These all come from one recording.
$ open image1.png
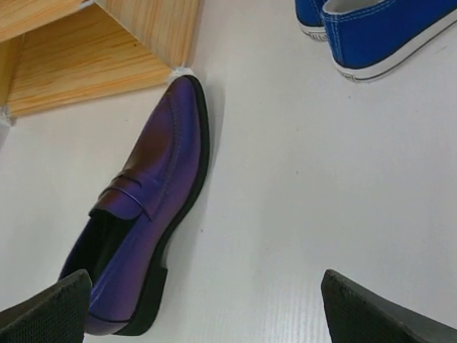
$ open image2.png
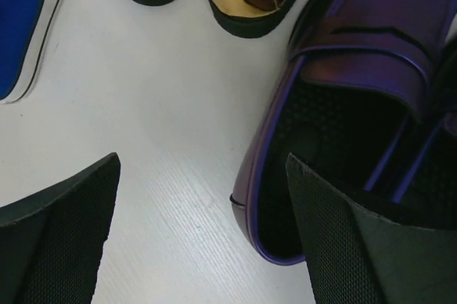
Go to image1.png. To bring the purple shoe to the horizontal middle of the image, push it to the right.
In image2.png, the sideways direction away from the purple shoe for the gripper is left.
